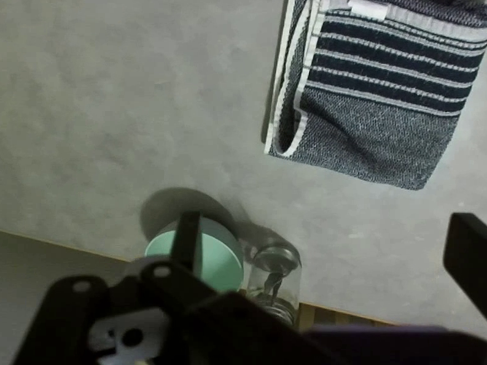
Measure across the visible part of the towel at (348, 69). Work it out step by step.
Real span: about 21.9 cm
Edge pixels: (276, 54), (469, 94)
Span in the image = sqrt((469 - 276)^2 + (94 - 54)^2) = 197 px
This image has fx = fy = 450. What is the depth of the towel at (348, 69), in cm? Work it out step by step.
Depth = focal length * real span / span in the image = 450 * 21.9 / 197 = 50.0 cm
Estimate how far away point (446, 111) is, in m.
0.510
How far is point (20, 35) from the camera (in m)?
0.602
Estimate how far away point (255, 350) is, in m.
0.082
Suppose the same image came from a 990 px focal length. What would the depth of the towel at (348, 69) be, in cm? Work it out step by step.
Depth = focal length * real span / span in the image = 990 * 21.9 / 197 = 110.1 cm
